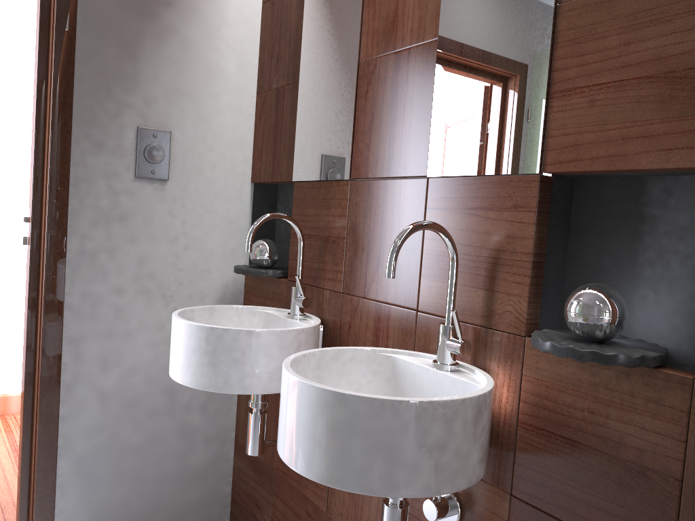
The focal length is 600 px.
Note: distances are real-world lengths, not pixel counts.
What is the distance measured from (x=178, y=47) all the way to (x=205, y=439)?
137cm

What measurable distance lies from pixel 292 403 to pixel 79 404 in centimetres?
114

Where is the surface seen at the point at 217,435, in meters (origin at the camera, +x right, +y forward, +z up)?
(-0.48, 2.20, -0.64)

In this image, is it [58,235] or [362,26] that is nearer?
[362,26]

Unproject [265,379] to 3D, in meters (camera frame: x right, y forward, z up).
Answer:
(-0.21, 1.53, -0.30)

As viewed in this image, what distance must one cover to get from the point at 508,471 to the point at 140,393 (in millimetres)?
1309

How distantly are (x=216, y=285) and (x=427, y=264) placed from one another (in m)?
0.99

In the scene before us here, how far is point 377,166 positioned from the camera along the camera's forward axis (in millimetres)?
1575

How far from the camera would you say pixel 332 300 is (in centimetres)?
173

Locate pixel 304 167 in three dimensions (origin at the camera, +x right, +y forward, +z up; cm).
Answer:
(-13, 187, 29)

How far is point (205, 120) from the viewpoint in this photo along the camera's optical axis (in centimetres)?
207

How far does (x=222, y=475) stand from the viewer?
2.23 meters

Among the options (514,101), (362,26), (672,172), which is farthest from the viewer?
(362,26)

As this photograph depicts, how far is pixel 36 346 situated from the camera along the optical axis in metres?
1.89

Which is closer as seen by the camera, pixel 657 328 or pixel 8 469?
pixel 657 328

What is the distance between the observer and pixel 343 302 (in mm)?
1685

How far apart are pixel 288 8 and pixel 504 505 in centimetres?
162

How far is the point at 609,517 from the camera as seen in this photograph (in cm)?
102

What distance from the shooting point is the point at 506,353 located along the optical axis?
1212mm

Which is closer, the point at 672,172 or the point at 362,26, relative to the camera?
the point at 672,172

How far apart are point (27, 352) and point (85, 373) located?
184 mm

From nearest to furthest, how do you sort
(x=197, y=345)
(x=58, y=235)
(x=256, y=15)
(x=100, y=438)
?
(x=197, y=345), (x=58, y=235), (x=100, y=438), (x=256, y=15)

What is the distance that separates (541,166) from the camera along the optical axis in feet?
3.80
